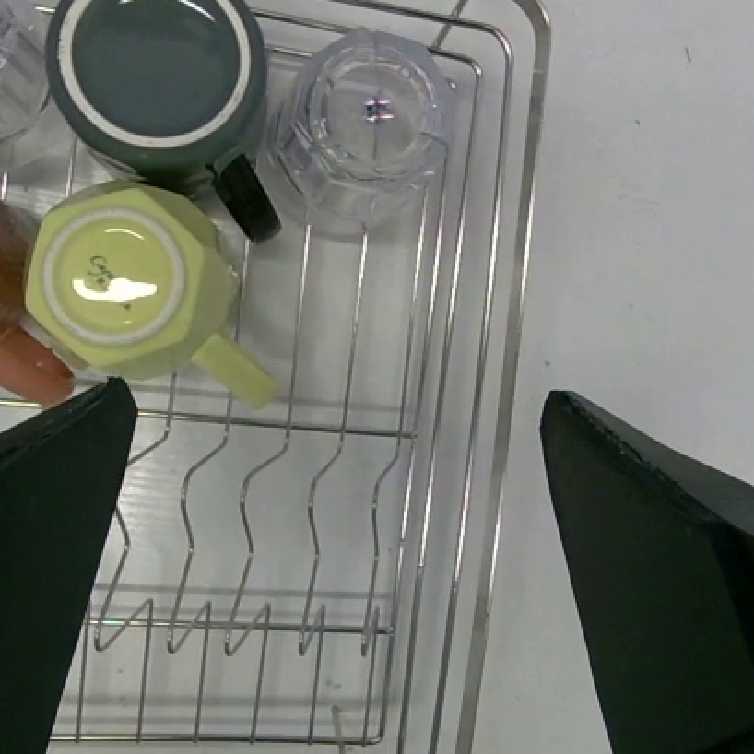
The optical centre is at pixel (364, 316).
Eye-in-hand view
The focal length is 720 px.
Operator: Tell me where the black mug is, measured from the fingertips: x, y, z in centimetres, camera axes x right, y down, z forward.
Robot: [-7.3, -11.3, 12.3]
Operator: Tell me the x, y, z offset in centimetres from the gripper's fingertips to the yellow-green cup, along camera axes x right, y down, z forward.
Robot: [-7.5, -3.0, 9.8]
